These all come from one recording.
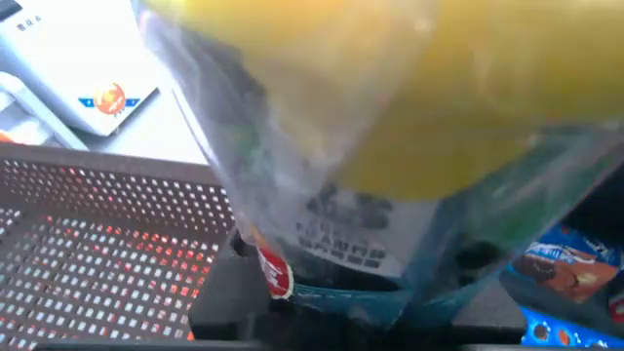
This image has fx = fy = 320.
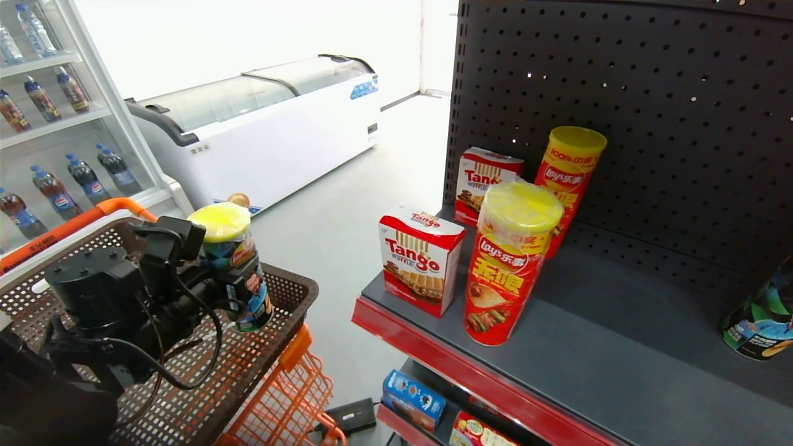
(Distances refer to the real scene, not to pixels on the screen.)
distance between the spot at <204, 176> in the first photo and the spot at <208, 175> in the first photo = 0.3 cm
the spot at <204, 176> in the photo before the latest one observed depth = 26.4 cm
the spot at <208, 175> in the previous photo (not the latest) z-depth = 26.6 cm
